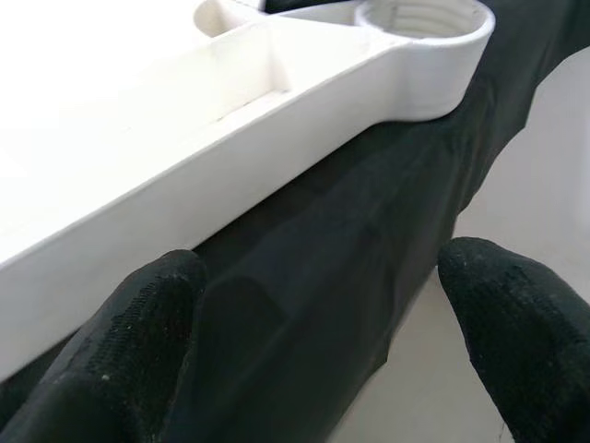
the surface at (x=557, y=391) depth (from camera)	60 mm
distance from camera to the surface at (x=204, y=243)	144 mm
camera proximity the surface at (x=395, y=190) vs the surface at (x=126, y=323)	the surface at (x=126, y=323)
